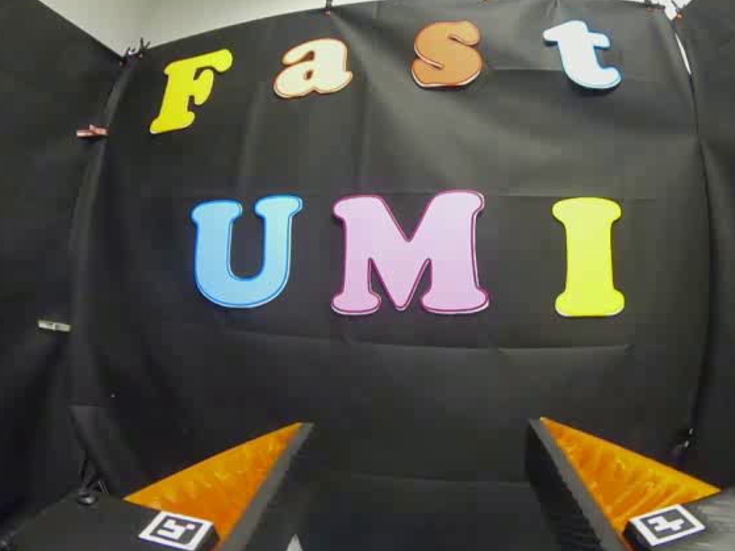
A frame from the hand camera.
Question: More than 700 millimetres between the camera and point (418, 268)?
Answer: Yep.

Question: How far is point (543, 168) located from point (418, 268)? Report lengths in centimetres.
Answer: 39.6 centimetres.

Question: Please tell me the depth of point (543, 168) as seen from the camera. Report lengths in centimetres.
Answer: 90.6 centimetres.

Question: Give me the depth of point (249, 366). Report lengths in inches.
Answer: 39.5 inches.

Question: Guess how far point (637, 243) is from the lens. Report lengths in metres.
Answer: 0.830 metres.

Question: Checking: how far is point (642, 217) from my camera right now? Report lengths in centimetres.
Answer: 83.4 centimetres.

